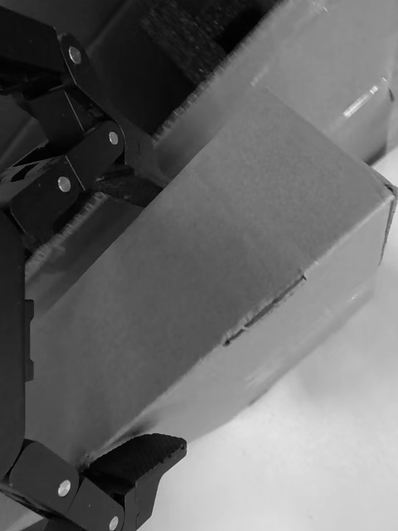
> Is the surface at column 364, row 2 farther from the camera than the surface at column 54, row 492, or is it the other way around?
surface at column 364, row 2
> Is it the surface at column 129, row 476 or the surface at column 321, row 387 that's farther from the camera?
surface at column 321, row 387
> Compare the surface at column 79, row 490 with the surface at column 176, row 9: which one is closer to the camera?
surface at column 79, row 490
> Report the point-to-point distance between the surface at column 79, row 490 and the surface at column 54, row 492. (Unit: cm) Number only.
1.0
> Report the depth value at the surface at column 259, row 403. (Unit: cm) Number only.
34.2
